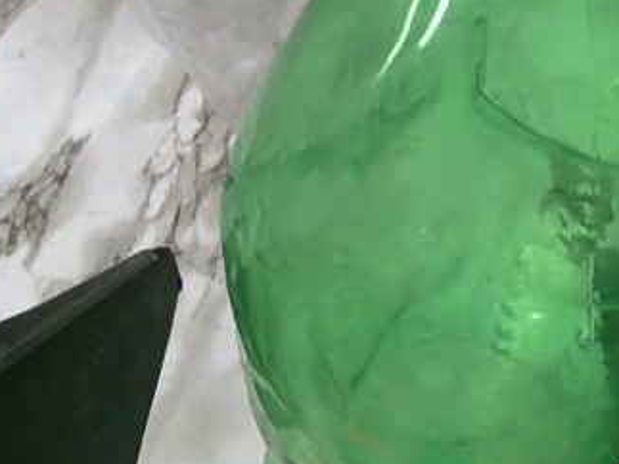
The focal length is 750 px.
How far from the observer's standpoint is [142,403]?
143 mm

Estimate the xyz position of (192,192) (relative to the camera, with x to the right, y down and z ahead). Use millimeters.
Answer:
(-54, -19, 366)

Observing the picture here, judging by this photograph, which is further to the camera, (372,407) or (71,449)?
(71,449)

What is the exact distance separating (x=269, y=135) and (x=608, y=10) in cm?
3.9

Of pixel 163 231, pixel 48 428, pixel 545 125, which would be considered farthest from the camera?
pixel 163 231

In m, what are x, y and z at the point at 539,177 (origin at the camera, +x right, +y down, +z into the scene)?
(0.023, -0.005, 0.074)

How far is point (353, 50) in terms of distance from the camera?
0.077m

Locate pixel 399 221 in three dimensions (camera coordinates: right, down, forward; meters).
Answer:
(0.009, -0.001, 0.078)

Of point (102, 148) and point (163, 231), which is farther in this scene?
point (102, 148)

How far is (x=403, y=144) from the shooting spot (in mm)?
76

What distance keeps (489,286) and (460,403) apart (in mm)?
15

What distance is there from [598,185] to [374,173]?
23mm

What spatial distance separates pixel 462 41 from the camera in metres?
0.071

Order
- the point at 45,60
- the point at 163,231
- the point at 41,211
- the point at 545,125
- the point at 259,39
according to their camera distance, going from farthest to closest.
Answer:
the point at 45,60
the point at 41,211
the point at 163,231
the point at 259,39
the point at 545,125

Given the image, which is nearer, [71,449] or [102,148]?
[71,449]

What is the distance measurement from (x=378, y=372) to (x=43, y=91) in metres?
0.383

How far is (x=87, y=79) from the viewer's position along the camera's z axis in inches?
16.51

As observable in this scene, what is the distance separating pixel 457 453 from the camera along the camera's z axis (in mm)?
86

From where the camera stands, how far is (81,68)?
424 millimetres

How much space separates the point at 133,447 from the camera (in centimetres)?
13.8

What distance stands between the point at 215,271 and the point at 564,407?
26.9 centimetres

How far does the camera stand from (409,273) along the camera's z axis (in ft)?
0.261
